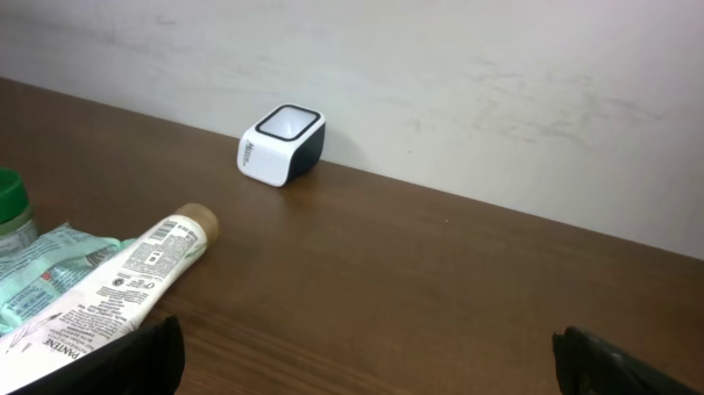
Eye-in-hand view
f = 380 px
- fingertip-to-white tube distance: 25.4 cm
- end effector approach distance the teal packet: 15.3 cm
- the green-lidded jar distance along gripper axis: 17.4 cm
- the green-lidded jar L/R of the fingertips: left
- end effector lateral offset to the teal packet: left by 23.5 cm
